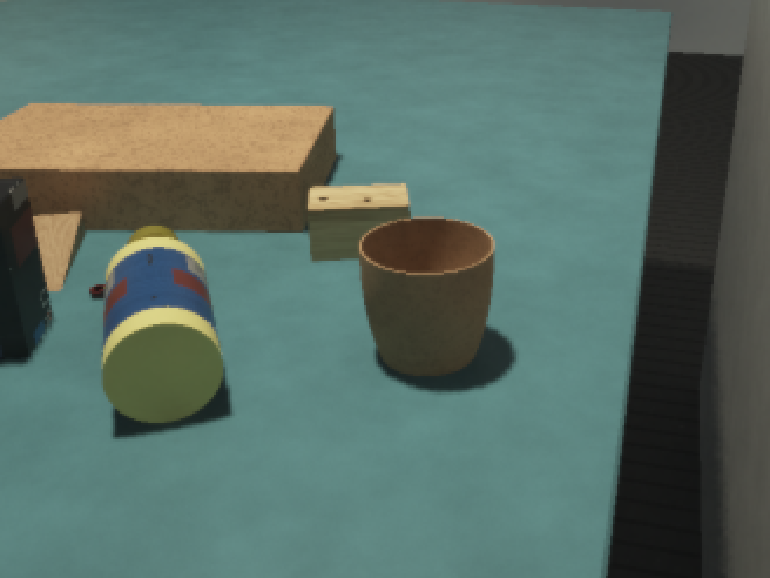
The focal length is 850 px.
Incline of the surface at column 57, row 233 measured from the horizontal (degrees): 11
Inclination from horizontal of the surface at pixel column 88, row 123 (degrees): 0
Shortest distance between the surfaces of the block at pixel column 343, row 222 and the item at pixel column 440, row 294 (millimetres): 81
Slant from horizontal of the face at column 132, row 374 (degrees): 90
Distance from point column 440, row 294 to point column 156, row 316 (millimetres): 127
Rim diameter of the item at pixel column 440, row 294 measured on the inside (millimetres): 65
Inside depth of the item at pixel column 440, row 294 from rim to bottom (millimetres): 54
